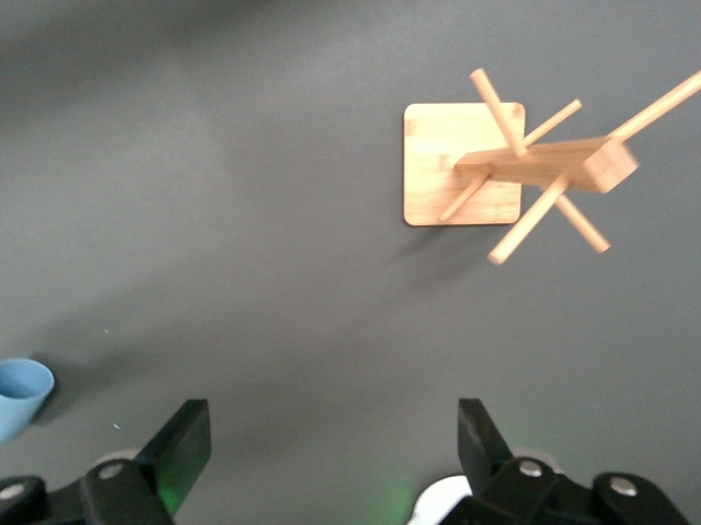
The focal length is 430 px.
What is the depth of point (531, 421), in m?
0.661
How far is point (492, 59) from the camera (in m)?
0.554
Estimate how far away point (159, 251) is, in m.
0.601
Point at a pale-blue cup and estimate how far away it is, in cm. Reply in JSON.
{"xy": [27, 382], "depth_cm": 61.7}
